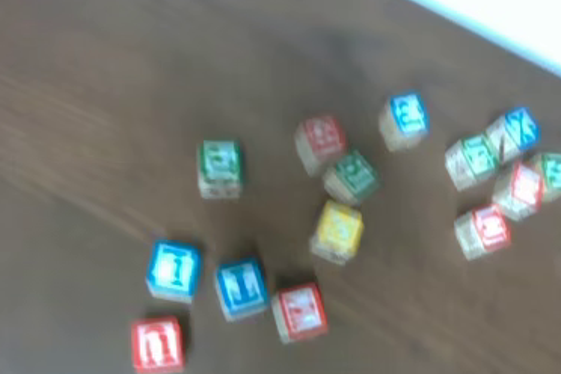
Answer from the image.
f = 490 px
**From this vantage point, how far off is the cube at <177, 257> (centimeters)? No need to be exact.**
Somewhere near 34 cm.

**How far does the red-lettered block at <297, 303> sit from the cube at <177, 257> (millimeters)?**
About 91 mm, straight-line.

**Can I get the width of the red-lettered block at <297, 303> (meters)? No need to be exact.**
0.04 m wide.

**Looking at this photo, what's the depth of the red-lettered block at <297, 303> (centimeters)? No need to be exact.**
The camera is 35 cm from the red-lettered block at <297, 303>.

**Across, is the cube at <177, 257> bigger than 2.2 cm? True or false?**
true

